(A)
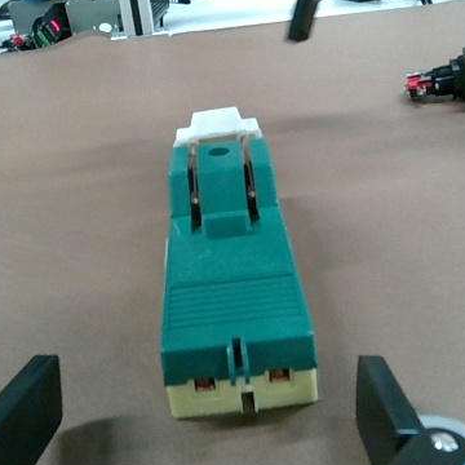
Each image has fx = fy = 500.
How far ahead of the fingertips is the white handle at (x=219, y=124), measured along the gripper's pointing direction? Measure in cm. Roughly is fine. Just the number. 7
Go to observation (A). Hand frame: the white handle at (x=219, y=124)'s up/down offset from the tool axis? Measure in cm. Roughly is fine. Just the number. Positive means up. +9
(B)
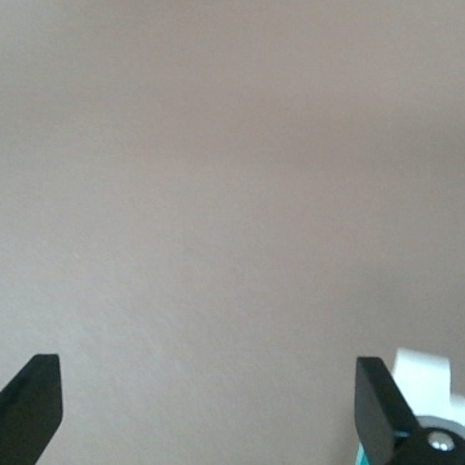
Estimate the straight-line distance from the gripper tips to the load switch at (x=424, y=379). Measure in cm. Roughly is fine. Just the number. 13
